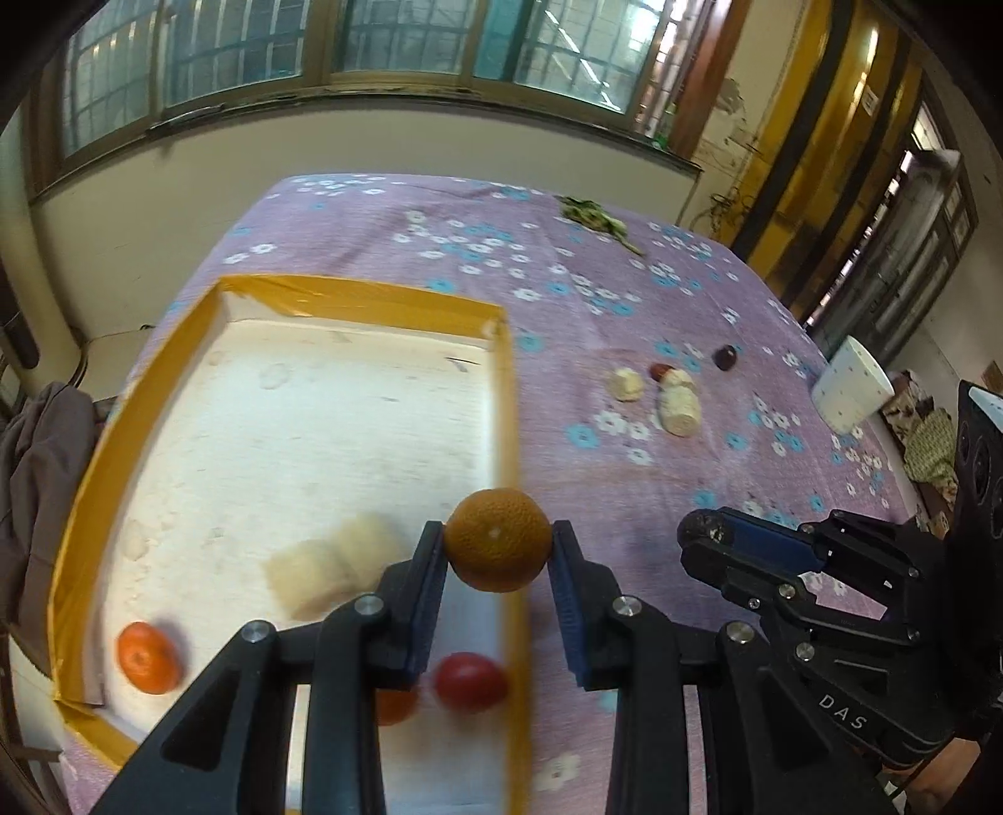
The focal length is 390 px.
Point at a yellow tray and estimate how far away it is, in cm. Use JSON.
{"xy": [508, 401], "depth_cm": 22.0}
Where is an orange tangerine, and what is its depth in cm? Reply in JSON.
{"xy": [498, 542], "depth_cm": 10.3}
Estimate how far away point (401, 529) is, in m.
0.194
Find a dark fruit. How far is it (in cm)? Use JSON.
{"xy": [725, 357], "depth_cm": 34.9}
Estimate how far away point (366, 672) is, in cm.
6.1
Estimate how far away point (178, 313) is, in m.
0.249
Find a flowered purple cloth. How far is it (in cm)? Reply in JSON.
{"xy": [627, 282], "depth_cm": 42.5}
